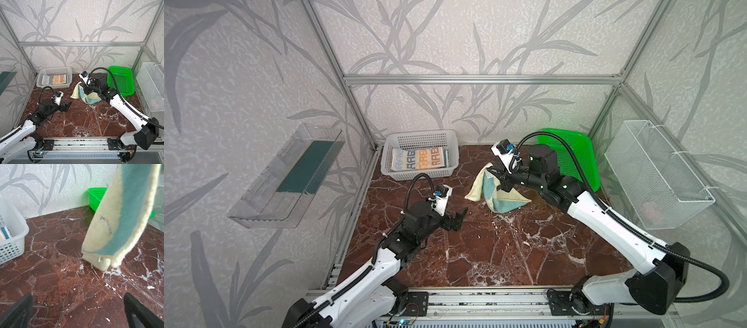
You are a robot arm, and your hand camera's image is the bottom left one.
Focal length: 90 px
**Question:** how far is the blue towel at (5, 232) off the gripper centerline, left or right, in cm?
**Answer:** It's 28.3 cm left.

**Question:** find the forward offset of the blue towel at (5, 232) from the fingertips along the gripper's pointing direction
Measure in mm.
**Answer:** I'd say 289 mm.

